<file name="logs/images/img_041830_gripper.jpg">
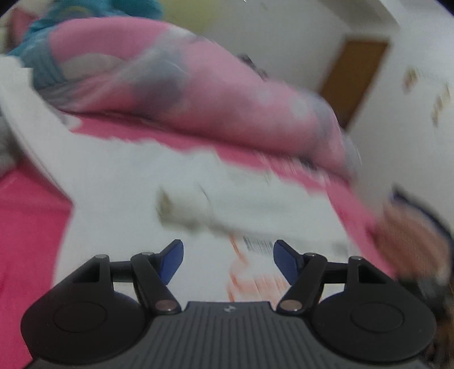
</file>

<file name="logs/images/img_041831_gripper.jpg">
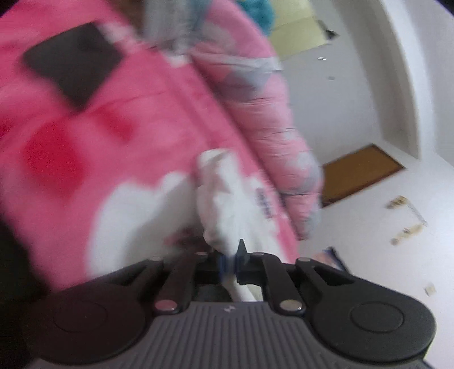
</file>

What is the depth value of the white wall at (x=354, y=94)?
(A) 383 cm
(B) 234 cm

(B) 234 cm

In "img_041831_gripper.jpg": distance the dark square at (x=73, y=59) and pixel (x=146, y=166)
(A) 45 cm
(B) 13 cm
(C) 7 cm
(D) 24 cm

(B) 13 cm

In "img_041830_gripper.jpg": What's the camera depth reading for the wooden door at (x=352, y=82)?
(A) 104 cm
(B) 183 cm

(B) 183 cm

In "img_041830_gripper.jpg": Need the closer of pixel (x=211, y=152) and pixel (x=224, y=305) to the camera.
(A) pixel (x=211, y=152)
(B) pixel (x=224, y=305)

(B) pixel (x=224, y=305)

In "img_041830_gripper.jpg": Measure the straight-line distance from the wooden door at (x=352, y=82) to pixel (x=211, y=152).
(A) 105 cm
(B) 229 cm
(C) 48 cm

(B) 229 cm

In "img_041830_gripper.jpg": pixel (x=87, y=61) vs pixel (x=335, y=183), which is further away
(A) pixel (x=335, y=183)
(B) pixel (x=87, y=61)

(A) pixel (x=335, y=183)

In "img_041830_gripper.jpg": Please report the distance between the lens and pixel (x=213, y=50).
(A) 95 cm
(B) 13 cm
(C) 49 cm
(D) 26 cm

(C) 49 cm

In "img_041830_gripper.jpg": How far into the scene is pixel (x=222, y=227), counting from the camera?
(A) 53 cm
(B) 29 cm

(B) 29 cm

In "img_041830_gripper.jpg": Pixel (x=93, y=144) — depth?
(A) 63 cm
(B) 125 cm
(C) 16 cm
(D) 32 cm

(D) 32 cm

